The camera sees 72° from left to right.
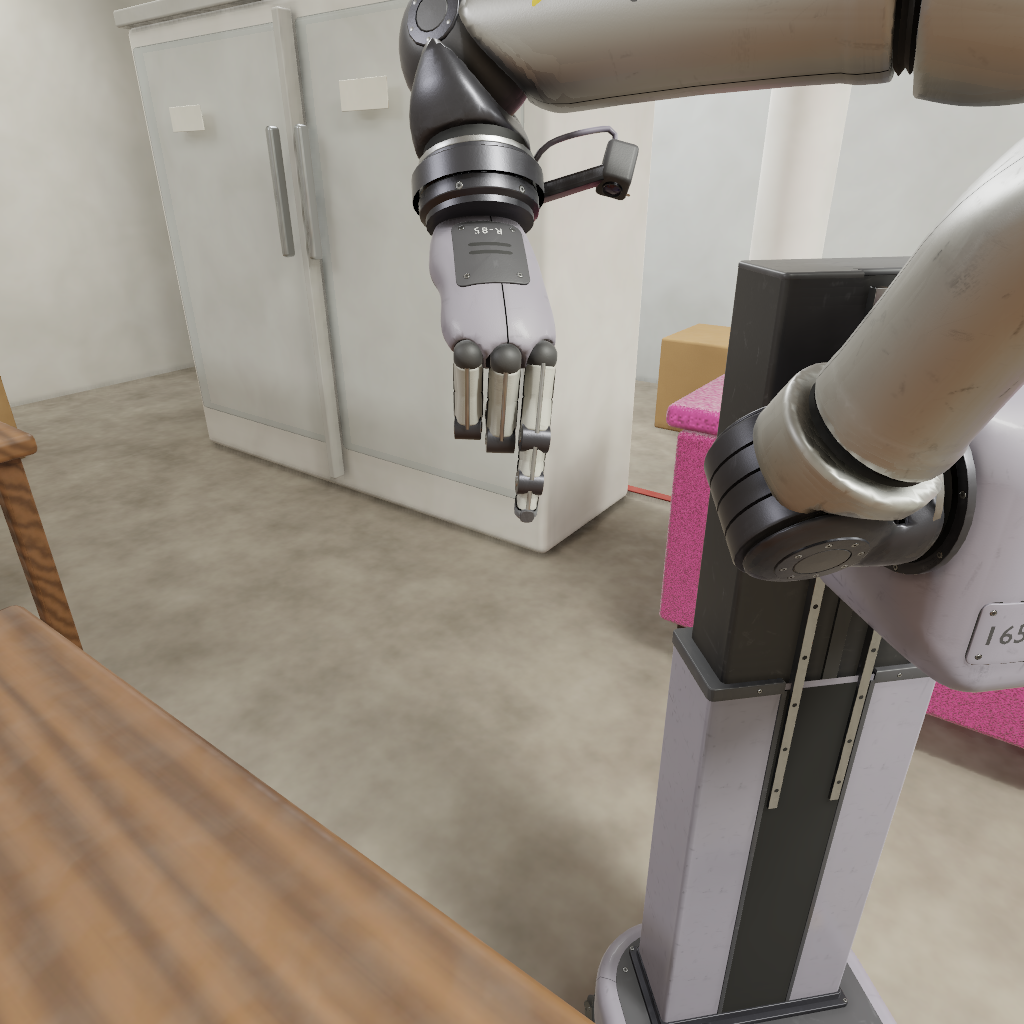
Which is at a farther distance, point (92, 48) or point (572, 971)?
point (92, 48)

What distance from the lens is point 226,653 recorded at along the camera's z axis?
6.956 feet

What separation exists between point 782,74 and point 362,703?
6.060ft

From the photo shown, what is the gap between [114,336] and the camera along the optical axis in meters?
4.760

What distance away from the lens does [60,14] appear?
13.375 ft

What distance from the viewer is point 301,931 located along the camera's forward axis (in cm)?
54.4

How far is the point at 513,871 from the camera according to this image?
1455mm

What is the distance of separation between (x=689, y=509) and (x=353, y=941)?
1415 millimetres

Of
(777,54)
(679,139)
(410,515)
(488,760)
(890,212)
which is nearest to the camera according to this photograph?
(777,54)

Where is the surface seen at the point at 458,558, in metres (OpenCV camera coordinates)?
(-0.199, 0.173, 2.635)

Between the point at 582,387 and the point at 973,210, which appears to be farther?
the point at 582,387

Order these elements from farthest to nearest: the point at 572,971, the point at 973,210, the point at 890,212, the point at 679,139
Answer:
the point at 679,139, the point at 890,212, the point at 572,971, the point at 973,210

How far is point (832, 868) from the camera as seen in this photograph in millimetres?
863

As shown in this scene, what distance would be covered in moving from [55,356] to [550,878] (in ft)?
15.123

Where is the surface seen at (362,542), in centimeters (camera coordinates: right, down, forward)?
(-58.1, 11.9, 275.2)

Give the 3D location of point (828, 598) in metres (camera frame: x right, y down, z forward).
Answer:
(0.306, 0.084, 0.686)

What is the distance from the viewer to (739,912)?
869 mm

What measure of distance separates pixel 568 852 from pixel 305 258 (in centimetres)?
228.0

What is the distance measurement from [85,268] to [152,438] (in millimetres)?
1537

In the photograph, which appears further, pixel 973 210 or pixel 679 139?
pixel 679 139

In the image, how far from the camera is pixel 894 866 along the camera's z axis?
146.1 cm

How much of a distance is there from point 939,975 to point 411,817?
3.430 feet

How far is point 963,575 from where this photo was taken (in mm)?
463
